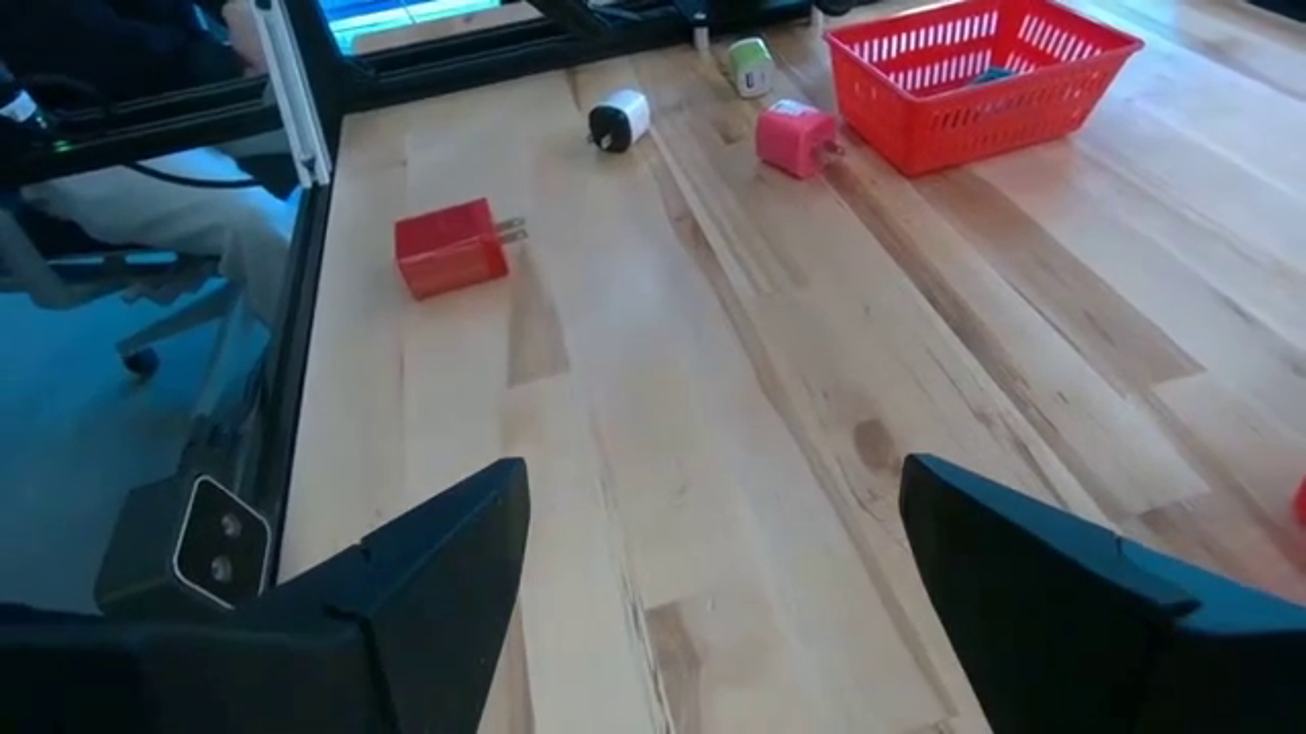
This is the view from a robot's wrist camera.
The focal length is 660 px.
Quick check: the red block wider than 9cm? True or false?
False
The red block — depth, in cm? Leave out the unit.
36.1
